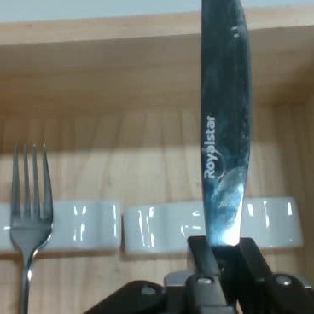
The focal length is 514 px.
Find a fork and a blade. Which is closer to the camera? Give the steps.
Fork: at (31, 224), depth: about 34.1 cm
Blade: at (222, 121), depth: about 17.5 cm
Depths: 17.5 < 34.1
Answer: blade
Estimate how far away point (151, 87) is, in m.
0.352
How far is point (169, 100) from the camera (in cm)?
36.8
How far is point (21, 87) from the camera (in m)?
0.345
